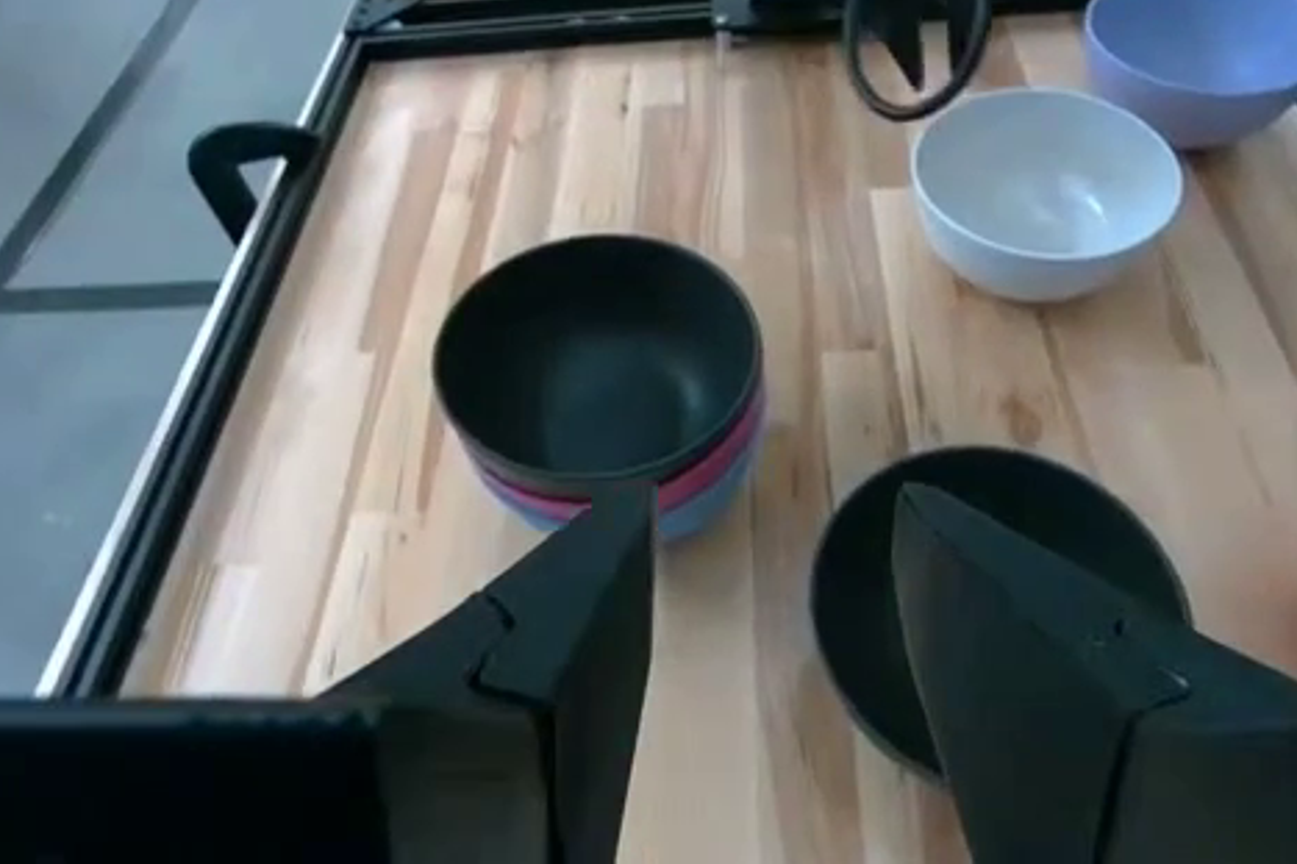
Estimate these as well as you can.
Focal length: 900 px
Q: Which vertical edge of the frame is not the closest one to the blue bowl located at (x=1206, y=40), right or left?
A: Left.
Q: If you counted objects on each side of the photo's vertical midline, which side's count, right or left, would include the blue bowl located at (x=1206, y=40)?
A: Right.
